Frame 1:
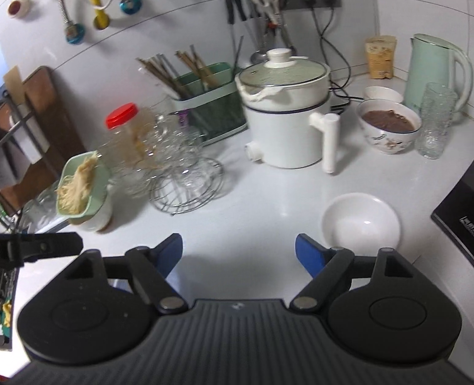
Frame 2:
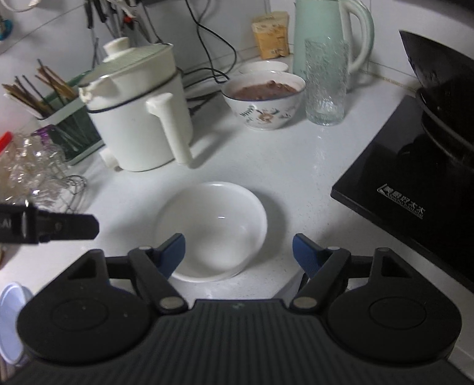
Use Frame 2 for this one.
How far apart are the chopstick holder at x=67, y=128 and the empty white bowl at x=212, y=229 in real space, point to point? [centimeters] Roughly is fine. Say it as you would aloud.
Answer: Forty centimetres.
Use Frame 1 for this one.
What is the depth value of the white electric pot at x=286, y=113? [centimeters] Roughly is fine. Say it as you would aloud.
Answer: Thirty-four centimetres.
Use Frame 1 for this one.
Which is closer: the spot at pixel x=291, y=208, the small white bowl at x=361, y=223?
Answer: The small white bowl at x=361, y=223.
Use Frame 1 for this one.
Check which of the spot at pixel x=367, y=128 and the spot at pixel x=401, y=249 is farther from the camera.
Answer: The spot at pixel x=367, y=128.
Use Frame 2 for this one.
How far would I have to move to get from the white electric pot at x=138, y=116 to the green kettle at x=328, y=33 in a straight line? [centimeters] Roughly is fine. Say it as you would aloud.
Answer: Forty centimetres.
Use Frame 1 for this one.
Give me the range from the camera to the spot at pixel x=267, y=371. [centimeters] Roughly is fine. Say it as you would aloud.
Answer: Four centimetres.
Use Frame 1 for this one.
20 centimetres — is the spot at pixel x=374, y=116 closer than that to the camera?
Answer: No.
